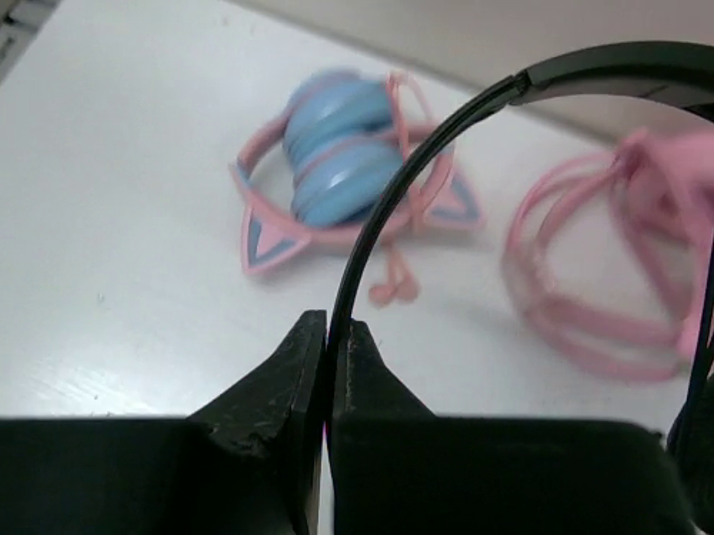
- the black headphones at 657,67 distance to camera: 12 cm
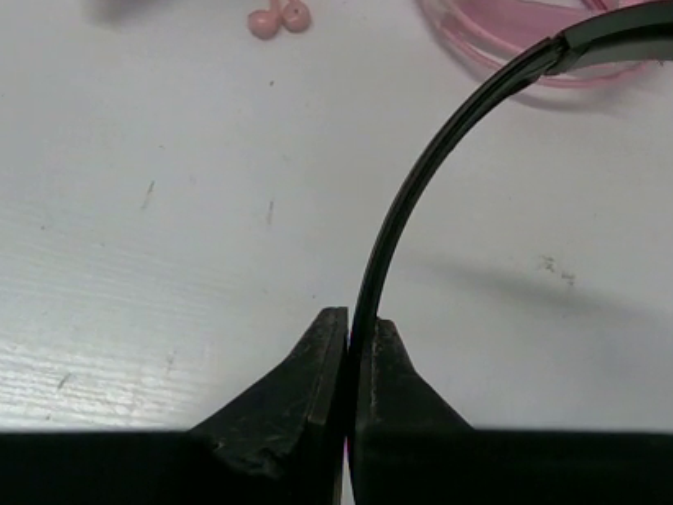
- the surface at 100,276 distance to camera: 33 cm
